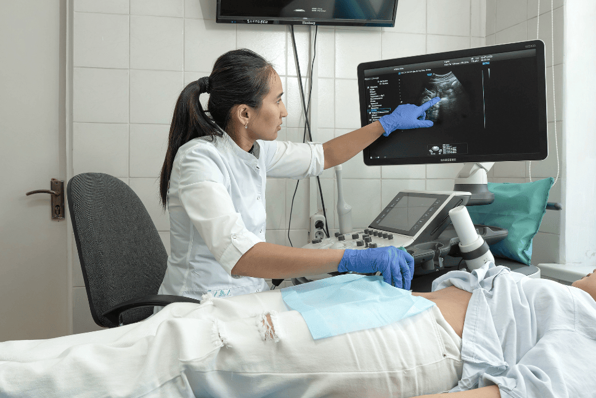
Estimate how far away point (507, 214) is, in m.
1.75
